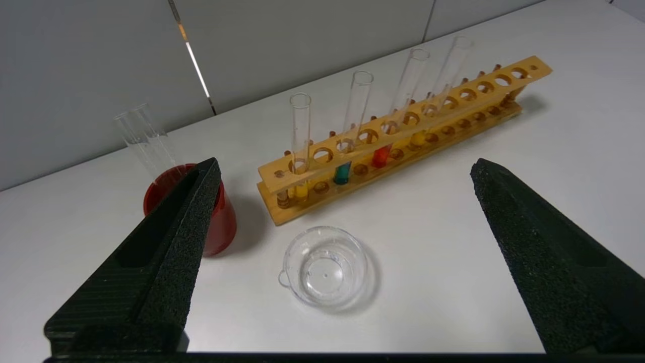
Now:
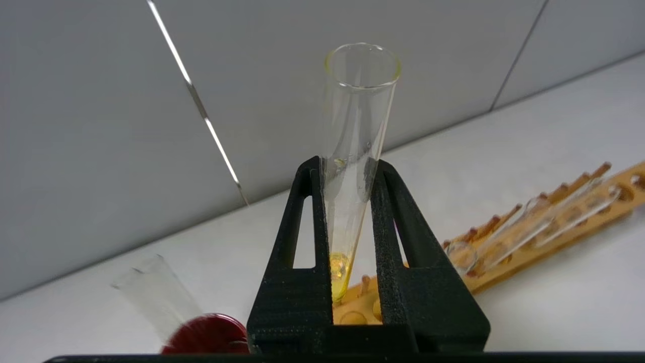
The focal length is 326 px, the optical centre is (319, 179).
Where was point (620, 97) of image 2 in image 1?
[526, 31]
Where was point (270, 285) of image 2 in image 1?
on the gripper
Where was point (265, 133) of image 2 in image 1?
[229, 40]
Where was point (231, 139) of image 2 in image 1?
[199, 42]
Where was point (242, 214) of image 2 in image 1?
[211, 121]
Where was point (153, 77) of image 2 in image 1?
out of view
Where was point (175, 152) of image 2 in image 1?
[152, 49]
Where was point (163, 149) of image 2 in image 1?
[141, 45]
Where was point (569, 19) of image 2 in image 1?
out of view
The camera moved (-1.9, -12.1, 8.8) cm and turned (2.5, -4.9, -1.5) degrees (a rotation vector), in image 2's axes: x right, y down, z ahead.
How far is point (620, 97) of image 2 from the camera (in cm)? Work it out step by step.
Same point in image 1: (526, 31)
Lens distortion: small
With the camera's turn undone = (526, 31) rotated by (-2.5, 4.9, 1.5) degrees = (567, 45)
Shift in x = 567 - 620 = -53 px
Pixels from centre = 567 - 319 = 248 px
Depth = (focal length * move right - pixels from centre * move ahead) / shift = (326 * (-1.9) - 248 * 8.8) / (-53) = (-619.4 - 2182.4) / (-53) = -2801.8 / (-53) = 52.9 cm
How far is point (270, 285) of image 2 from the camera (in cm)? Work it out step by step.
Same point in image 1: it moves with the camera, so can't triangulate
Depth ~ 7.9 cm
